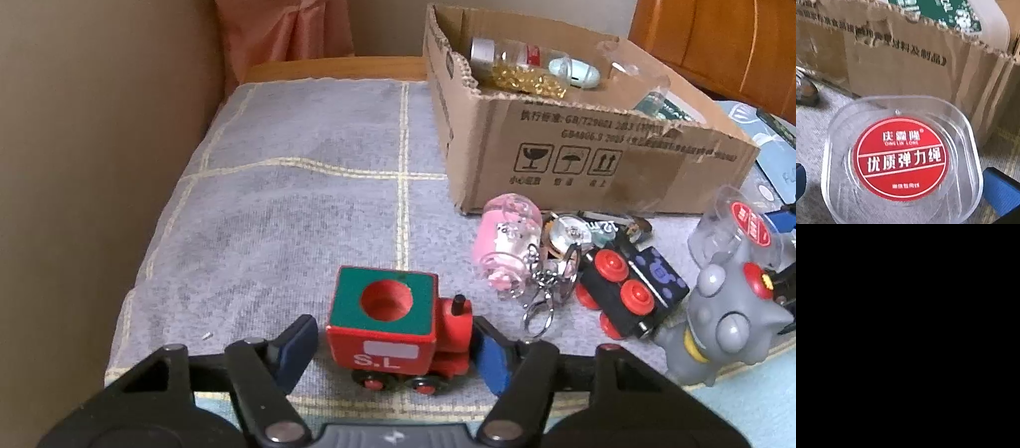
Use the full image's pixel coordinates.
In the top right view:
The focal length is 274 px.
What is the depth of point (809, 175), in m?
0.16
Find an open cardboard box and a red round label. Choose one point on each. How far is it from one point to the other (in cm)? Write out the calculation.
Open cardboard box: at (896, 51), depth: about 14.0 cm
Red round label: at (902, 172), depth: about 11.8 cm
Difference across the image: about 5.7 cm
Depth difference = 14.0 - 11.8 = 2.2 cm
Total distance = sqrt(difference across the image^2 + depth difference^2) = sqrt(5.7^2 + 2.2^2) = 6.1 cm
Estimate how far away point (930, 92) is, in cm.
14.8
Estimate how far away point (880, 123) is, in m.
0.13
